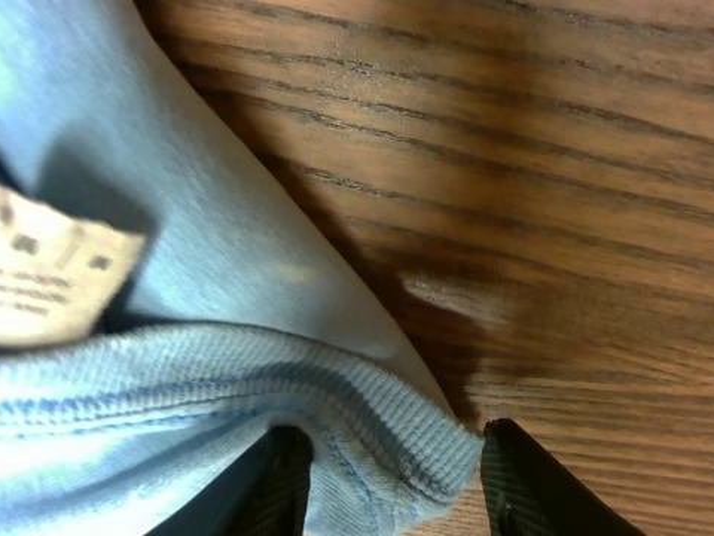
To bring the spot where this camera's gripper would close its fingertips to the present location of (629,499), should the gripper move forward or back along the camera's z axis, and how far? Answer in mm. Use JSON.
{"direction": "forward", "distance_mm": 18}

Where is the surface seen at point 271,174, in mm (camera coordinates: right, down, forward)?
(-16, -18, 94)

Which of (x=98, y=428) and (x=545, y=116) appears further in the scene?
(x=98, y=428)

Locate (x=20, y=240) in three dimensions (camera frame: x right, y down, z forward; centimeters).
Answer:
(-5.9, -0.5, 8.9)

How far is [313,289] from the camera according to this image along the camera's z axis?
0.310 feet

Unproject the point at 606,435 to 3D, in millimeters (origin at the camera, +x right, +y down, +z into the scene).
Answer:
(57, 38, 106)

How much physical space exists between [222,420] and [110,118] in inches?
2.42

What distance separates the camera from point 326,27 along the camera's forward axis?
0.273 ft

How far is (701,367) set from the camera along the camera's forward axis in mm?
95

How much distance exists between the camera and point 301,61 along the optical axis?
0.283 ft

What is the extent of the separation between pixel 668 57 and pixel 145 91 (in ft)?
0.29

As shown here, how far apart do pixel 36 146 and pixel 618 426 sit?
130 mm

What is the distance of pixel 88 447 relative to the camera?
0.352 ft

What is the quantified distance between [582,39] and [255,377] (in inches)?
3.39

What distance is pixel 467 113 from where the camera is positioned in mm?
84

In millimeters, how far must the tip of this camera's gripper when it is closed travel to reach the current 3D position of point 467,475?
25

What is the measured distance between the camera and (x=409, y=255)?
9.7 centimetres

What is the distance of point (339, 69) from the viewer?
8.6cm

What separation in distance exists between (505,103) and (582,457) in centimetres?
8.3

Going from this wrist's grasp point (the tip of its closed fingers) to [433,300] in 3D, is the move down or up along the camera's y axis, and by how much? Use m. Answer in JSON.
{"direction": "up", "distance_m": 0.028}

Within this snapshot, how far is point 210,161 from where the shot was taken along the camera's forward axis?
0.287 ft

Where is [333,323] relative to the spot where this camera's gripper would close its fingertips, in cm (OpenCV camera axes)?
(-1.2, -2.3, 0.2)
